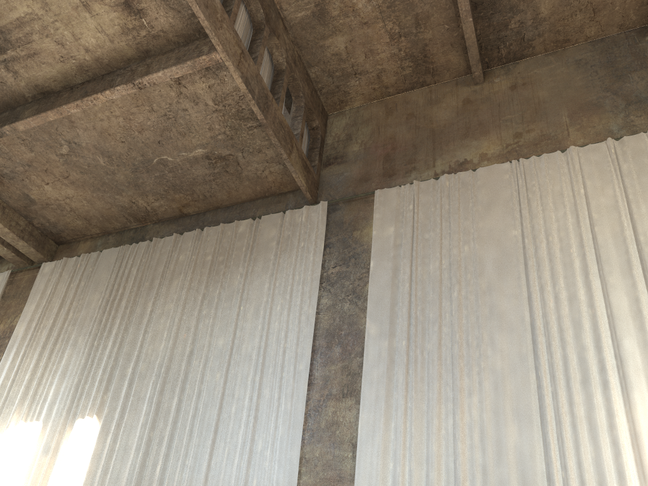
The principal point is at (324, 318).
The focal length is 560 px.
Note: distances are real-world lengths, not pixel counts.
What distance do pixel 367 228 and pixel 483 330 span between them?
129 inches

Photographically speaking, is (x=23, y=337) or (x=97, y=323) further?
(x=23, y=337)

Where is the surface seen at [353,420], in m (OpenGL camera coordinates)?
(0.45, -1.57, -8.52)

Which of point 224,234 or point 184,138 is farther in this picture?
point 224,234

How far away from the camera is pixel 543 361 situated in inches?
300

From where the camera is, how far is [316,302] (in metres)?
9.81

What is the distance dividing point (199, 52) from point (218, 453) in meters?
6.38

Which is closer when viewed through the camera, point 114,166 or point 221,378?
point 221,378

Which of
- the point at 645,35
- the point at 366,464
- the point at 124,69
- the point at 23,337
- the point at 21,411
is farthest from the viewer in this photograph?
the point at 23,337

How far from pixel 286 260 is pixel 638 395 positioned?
623 cm

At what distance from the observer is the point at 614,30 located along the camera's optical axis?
10.5m

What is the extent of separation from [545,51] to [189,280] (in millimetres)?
8402

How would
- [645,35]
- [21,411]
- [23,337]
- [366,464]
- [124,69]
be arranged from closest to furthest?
[366,464] → [124,69] → [645,35] → [21,411] → [23,337]

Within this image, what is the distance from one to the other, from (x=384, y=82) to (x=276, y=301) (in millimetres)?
5463

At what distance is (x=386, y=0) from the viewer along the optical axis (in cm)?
1039

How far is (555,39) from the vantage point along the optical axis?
10727 mm

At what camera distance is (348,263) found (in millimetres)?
10175

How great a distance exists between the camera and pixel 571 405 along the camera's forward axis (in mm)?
7218

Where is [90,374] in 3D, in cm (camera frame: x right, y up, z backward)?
(-467, -112, -1113)

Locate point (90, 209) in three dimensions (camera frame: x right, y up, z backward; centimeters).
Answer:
(-542, 253, -1292)

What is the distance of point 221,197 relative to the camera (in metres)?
12.2

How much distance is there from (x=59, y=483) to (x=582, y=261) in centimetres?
953

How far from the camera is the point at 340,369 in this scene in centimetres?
908
